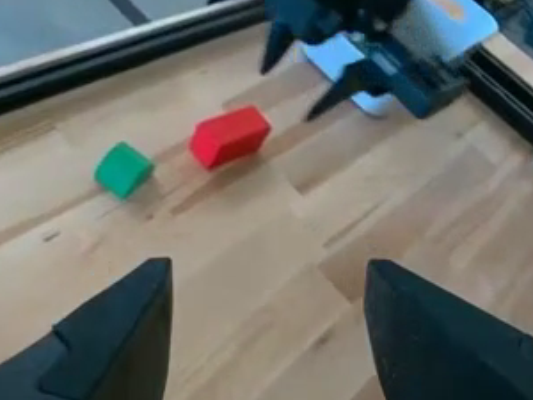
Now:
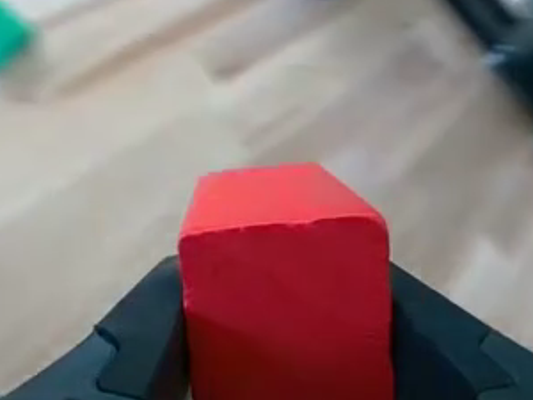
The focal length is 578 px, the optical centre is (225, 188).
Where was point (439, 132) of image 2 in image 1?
[503, 225]
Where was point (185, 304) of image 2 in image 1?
on the gripper
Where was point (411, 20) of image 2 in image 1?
[462, 130]
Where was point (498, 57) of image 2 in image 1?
out of view
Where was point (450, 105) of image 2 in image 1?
[510, 201]
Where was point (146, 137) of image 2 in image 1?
[244, 242]
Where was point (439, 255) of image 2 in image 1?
hidden
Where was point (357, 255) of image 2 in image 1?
moved
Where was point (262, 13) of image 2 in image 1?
[330, 135]
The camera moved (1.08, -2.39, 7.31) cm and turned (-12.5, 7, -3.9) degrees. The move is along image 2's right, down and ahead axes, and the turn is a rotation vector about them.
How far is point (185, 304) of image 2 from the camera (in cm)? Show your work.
Match in image 1: it moves with the camera, so can't triangulate
Estimated depth: about 8.2 cm
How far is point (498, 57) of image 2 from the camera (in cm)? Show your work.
Match in image 1: out of view, so can't triangulate
Estimated depth: about 60.1 cm
